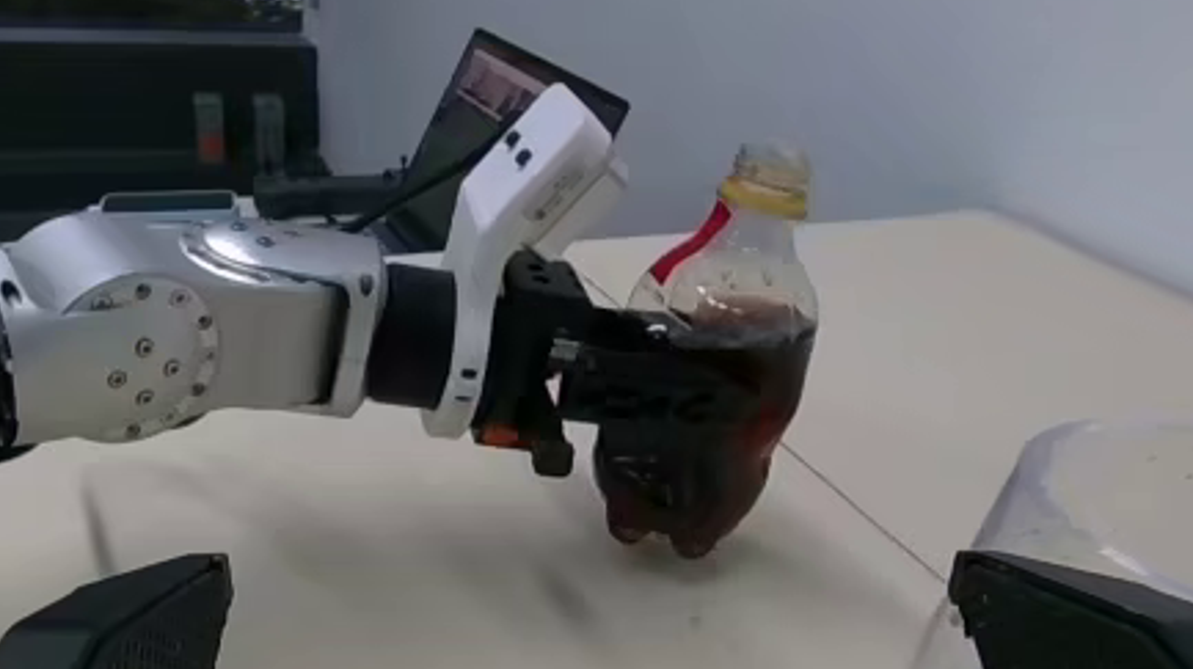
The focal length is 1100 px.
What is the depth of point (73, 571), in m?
0.402
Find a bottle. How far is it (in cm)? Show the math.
Position in the image: (731, 293)
Endpoints: (671, 539), (762, 145)
Span in pixels = sqrt((762 - 671)**2 + (539 - 145)**2) = 404 px
True span ~ 14.3 cm
Depth = focal length * true span / span in pixels = 1100 * 14.3 / 404 = 38.9 cm
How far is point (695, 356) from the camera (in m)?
0.368
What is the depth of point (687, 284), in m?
0.370
